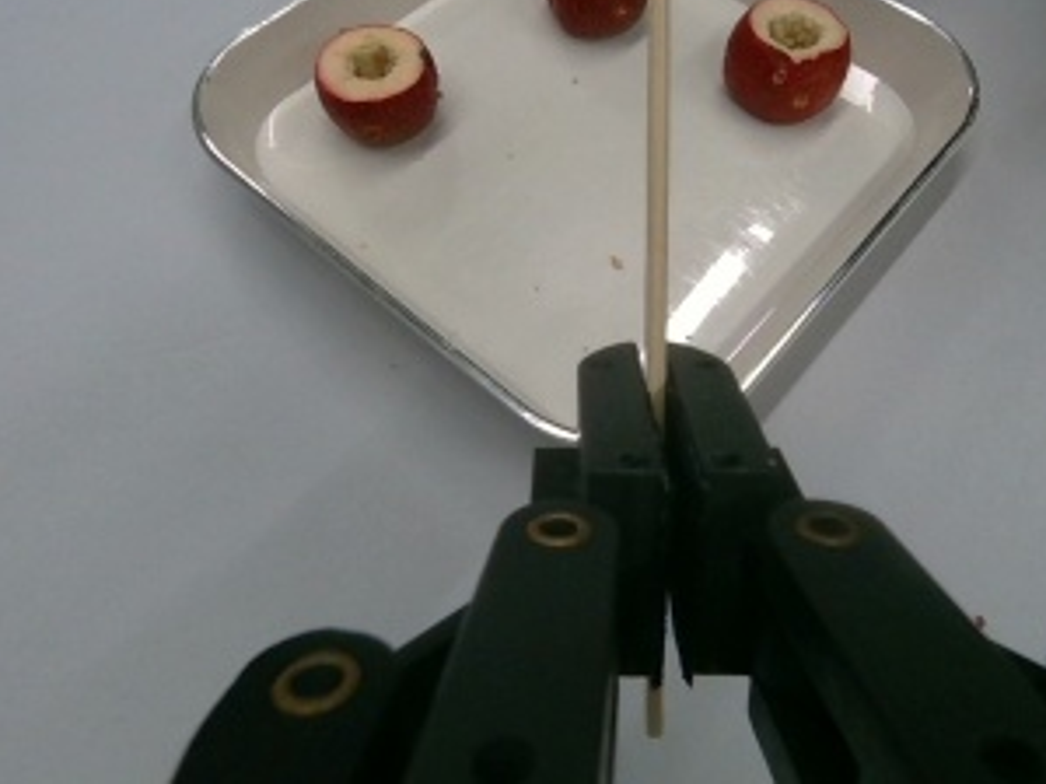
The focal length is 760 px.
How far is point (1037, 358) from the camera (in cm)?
16.8
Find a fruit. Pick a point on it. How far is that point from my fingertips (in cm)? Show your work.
Where the fingertips would meet: at (636, 407), depth ~ 11.2 cm
Fruit: at (785, 64), depth ~ 18.0 cm
Ahead = object depth - fingertip depth = 18.0 - 11.2 = 6.8 cm
Right of the fingertips ~ 4.2 cm
Down from the fingertips ~ -7.8 cm
Straight-line distance = sqrt(ahead**2 + right**2 + down**2) = sqrt(6.8**2 + 4.2**2 + (-7.8)**2) = 11.2 cm
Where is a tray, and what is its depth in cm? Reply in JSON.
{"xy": [481, 222], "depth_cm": 18.1}
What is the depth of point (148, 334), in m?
0.168
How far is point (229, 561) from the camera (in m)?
0.145
